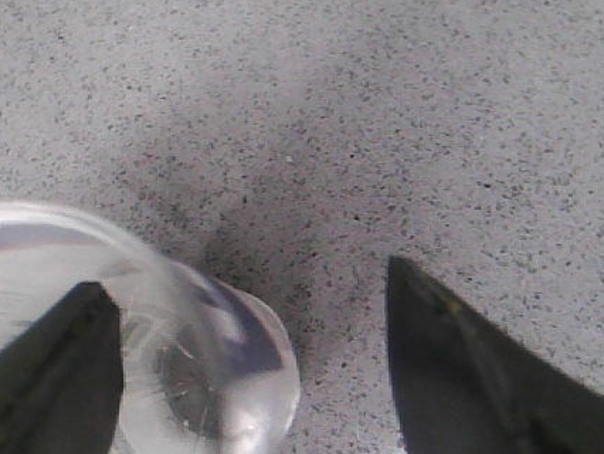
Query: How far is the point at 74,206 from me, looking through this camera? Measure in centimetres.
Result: 34.1 cm
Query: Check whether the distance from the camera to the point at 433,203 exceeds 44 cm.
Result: no
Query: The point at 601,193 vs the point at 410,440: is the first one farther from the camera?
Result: yes
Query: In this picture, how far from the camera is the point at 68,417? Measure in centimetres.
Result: 9.5 cm
